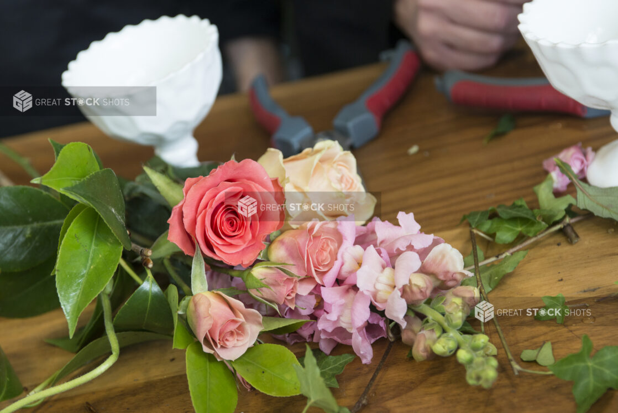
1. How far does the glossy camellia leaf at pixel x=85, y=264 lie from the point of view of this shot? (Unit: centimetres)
45.2 cm
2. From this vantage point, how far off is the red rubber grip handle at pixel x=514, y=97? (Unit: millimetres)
627 mm
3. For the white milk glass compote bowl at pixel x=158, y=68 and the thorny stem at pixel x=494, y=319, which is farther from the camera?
the white milk glass compote bowl
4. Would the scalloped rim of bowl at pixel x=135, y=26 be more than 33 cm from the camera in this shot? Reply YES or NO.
YES
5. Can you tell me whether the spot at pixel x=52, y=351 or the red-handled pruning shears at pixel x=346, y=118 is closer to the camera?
the spot at pixel x=52, y=351
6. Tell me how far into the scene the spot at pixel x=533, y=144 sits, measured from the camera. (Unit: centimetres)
60.2 cm
